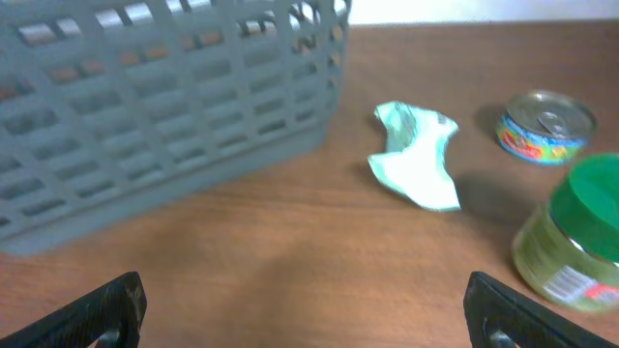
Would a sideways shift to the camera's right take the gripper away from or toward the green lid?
toward
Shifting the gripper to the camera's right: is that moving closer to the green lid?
yes
